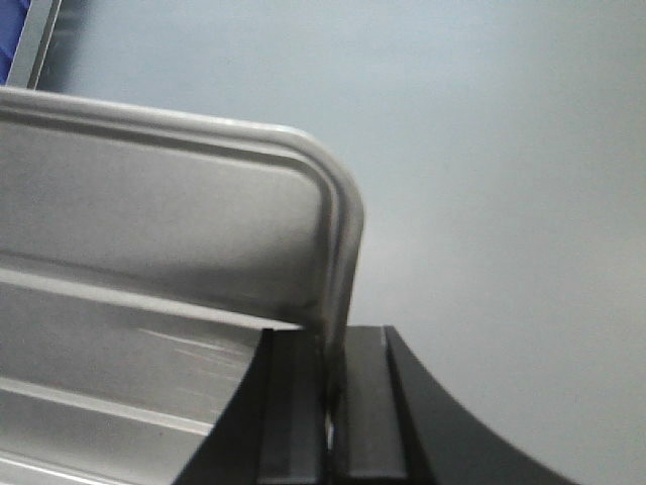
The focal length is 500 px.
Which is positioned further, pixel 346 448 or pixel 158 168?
pixel 158 168

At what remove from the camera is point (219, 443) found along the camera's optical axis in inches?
2.93

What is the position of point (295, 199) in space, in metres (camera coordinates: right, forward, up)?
(-0.006, 0.116, 0.006)

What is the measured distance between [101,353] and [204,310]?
41mm

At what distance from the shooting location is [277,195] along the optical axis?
0.384 ft

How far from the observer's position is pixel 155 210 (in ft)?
0.405

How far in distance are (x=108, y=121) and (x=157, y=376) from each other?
74 millimetres

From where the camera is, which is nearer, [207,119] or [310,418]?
[310,418]

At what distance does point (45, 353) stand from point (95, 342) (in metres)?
0.020

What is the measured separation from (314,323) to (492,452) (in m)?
0.058

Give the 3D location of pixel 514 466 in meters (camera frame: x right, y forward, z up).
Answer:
(0.025, 0.065, -0.031)

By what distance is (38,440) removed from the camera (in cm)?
16.5

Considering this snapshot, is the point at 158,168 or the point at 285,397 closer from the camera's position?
the point at 285,397

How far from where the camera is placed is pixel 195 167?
0.120 metres

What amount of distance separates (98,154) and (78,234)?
0.89 inches

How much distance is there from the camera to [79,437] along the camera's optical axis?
162 millimetres

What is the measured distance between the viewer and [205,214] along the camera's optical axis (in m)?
0.122

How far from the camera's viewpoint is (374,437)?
8.1 cm

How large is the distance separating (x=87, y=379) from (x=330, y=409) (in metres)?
0.093

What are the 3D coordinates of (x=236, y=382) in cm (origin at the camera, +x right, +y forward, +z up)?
(-2.3, 13.7, -4.3)

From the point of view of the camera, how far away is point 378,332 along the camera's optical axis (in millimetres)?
109
